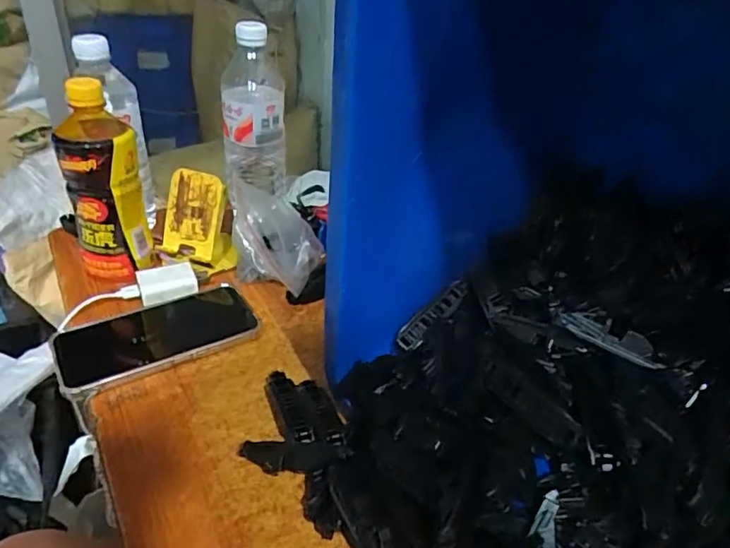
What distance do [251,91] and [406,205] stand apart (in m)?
0.263

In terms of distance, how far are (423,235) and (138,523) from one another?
0.294m

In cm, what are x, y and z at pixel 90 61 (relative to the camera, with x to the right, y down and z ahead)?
(-26.6, -20.5, 53.5)

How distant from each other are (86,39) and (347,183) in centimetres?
33.4

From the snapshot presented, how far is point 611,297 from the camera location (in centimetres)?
41.5

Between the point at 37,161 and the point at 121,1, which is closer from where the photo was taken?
the point at 37,161

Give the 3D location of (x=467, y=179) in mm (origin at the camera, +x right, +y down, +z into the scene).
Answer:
(88, -82, 479)

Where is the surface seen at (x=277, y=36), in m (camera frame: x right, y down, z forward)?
(-0.258, -0.704, 1.638)

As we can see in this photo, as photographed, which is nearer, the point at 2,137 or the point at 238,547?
the point at 238,547

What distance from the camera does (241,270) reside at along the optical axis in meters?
0.575

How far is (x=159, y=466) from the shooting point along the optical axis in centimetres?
39.4

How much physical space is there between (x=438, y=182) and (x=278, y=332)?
8.01 inches

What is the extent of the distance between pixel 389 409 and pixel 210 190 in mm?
304

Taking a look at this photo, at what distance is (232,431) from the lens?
1.387ft

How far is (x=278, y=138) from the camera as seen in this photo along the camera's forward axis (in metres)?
0.627

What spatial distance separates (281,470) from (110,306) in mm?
257

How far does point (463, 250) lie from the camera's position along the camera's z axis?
1.615 feet

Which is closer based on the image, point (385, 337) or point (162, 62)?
point (385, 337)

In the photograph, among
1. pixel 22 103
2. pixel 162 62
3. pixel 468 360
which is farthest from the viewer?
pixel 162 62

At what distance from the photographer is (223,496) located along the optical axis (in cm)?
37.7

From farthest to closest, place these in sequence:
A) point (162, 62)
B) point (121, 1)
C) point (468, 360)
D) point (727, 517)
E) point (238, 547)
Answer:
point (162, 62)
point (121, 1)
point (468, 360)
point (238, 547)
point (727, 517)

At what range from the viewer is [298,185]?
28.73 inches

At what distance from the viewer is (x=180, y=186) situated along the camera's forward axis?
0.582 metres
